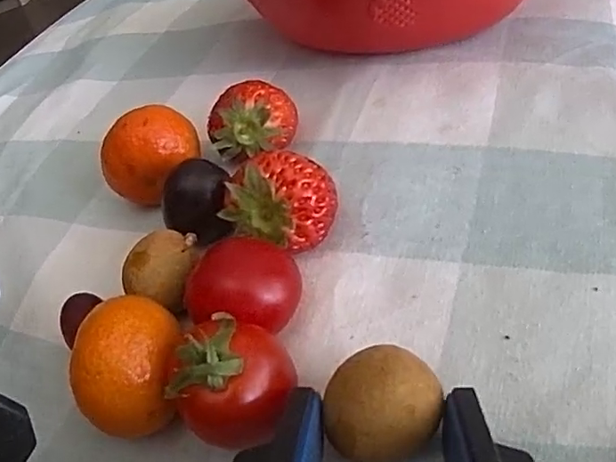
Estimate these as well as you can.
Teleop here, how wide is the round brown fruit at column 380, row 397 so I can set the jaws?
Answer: 2.7 cm
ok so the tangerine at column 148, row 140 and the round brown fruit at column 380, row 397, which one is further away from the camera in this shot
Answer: the tangerine
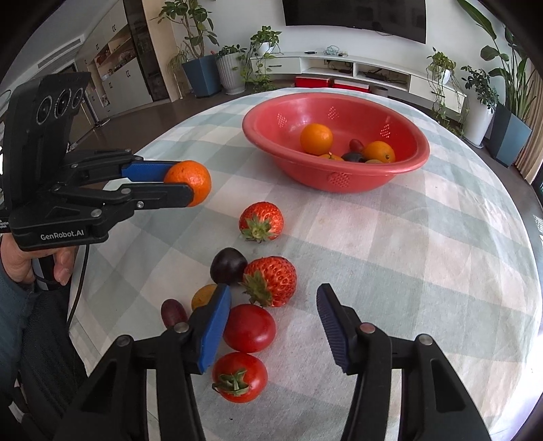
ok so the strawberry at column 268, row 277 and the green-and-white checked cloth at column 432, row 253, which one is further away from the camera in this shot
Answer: the green-and-white checked cloth
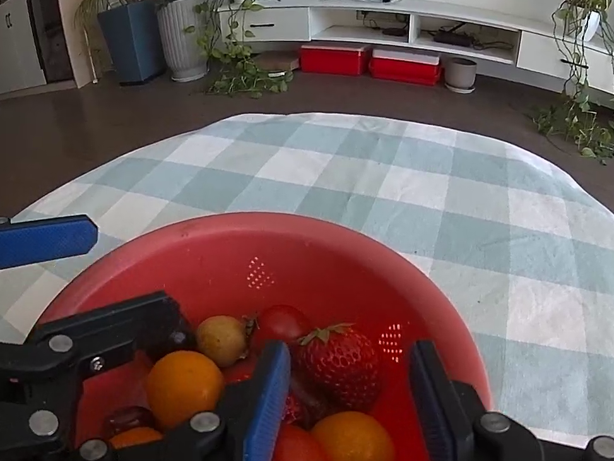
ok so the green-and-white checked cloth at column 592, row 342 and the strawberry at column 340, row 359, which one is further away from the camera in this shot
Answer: the green-and-white checked cloth
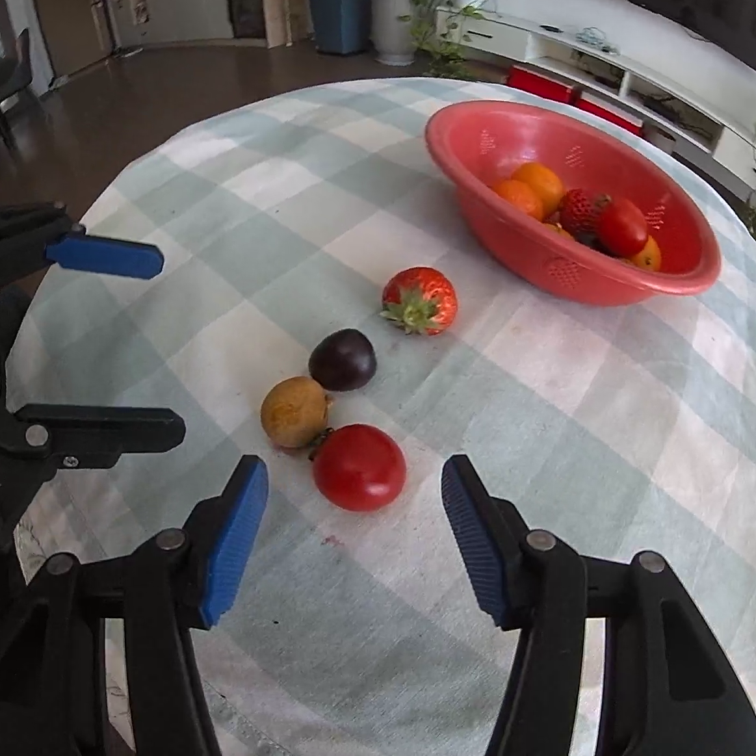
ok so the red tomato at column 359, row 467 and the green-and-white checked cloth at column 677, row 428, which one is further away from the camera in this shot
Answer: the green-and-white checked cloth
